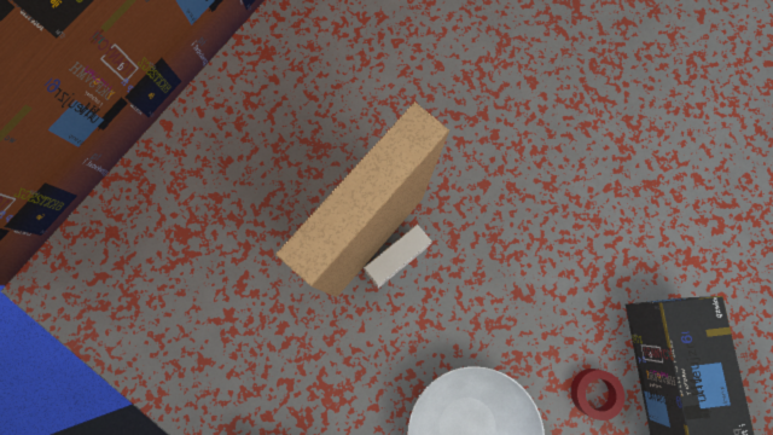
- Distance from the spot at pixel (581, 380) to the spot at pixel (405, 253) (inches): 8.9
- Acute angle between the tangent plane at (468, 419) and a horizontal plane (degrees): 0
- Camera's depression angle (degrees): 79
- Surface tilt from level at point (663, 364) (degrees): 90
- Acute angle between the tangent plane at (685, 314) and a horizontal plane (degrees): 0
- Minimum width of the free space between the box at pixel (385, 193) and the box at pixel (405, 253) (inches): 0.2
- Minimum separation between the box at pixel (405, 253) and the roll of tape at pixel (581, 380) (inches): 8.2
